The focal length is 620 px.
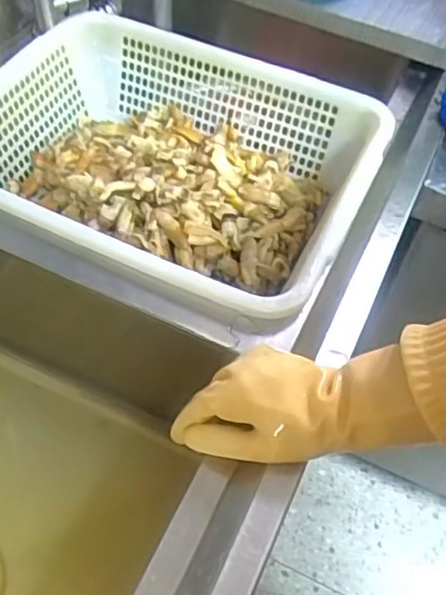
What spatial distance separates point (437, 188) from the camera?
0.666 m

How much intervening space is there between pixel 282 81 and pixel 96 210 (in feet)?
0.888

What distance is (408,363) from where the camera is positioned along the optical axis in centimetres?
39.5

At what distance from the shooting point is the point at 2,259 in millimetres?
591

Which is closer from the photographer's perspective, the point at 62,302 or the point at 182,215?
the point at 62,302

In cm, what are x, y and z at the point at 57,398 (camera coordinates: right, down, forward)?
(-19.4, 11.8, 71.6)

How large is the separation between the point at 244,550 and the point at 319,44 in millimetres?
716

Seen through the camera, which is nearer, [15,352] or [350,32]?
[15,352]

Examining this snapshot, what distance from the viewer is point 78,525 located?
632mm

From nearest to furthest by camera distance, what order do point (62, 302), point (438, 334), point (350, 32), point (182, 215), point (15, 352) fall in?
point (438, 334)
point (62, 302)
point (182, 215)
point (15, 352)
point (350, 32)

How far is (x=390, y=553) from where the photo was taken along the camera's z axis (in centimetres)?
119.5

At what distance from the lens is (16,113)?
0.763 meters

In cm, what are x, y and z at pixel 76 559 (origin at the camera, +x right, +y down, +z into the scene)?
(-14.9, 26.6, 61.3)

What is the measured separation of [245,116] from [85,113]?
0.217 metres

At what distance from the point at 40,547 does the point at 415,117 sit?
0.633 meters

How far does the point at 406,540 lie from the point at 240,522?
35.95 inches

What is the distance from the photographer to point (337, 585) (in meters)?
1.146

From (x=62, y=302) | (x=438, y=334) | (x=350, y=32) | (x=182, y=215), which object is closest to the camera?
(x=438, y=334)

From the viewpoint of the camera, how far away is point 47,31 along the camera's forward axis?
30.88 inches

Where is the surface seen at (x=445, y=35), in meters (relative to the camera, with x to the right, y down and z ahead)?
(0.286, -0.337, 0.821)

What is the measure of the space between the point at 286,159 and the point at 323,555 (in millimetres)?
782

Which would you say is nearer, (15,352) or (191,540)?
(191,540)

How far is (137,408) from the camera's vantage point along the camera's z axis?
0.701 m
